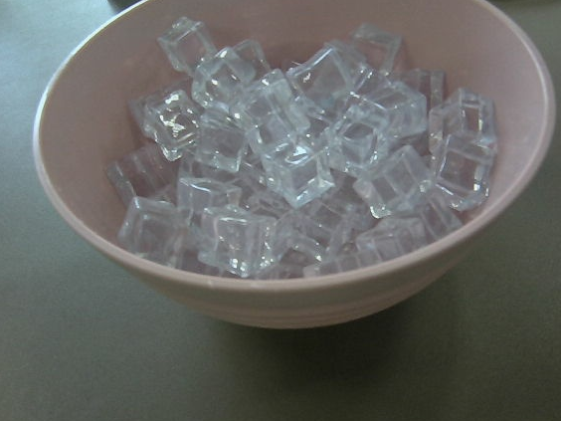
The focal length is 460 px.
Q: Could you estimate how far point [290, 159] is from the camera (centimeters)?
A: That's 20.3cm.
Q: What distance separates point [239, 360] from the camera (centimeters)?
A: The camera is 21.5cm from point [239, 360].
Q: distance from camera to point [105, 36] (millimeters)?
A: Close to 216mm.
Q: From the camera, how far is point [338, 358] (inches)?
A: I'd say 8.3in.
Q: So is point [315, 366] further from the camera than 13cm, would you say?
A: Yep
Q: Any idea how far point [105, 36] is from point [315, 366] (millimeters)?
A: I'd say 180mm.
